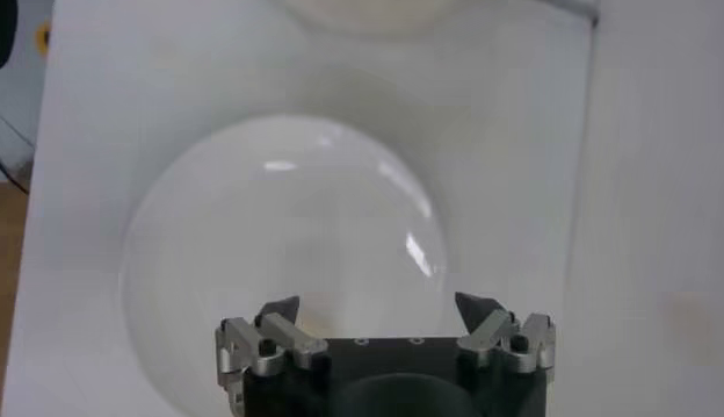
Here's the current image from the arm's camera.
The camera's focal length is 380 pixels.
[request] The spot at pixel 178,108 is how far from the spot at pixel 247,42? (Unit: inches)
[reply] Around 3.7 inches
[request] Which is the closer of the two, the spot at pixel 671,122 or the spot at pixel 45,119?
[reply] The spot at pixel 45,119
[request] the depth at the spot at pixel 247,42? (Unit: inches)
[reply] Around 14.8 inches
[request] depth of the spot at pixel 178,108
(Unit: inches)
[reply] Around 14.0 inches
